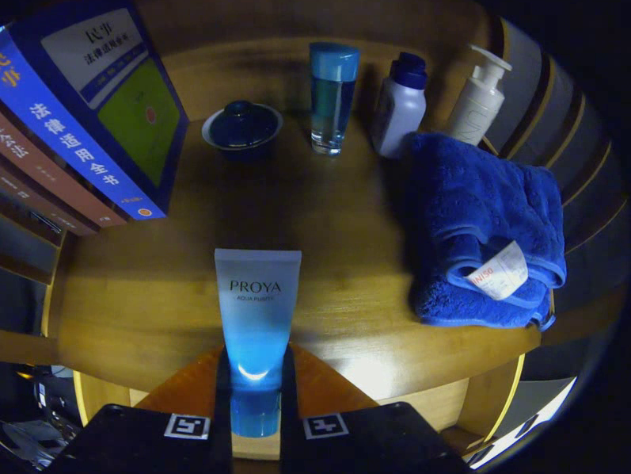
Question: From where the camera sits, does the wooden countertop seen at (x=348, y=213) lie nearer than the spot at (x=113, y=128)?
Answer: no

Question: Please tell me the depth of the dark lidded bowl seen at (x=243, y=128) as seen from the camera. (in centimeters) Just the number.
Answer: 20.9

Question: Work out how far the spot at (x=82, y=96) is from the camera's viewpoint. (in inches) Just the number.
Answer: 3.5

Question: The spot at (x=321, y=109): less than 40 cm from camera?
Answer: yes

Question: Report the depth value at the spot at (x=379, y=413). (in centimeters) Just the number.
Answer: 6.6

